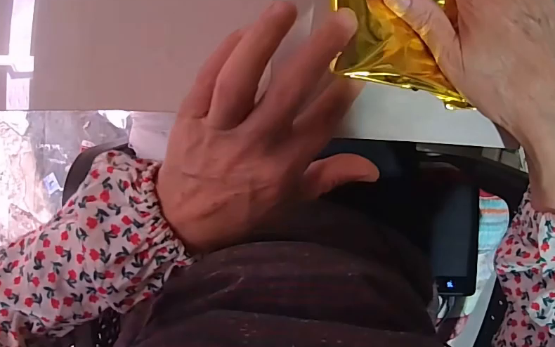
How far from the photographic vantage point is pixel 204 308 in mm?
308

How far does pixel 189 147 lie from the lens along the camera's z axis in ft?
0.733

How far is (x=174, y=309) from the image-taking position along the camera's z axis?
32.1 centimetres

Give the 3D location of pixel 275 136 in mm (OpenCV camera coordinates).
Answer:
(-1, -18, 206)

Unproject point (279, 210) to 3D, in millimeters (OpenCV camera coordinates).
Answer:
(2, 32, 376)

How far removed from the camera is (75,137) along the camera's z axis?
1.061 m

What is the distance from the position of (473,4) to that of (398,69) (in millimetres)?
58

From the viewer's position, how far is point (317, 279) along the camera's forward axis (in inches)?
12.53

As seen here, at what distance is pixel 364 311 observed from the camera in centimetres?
31.7

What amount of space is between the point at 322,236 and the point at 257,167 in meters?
0.196

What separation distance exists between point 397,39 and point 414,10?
21 millimetres

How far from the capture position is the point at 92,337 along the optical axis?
426 mm

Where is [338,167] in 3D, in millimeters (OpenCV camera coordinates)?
(34, -4, 238)

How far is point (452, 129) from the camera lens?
251 millimetres

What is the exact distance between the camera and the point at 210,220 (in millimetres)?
233
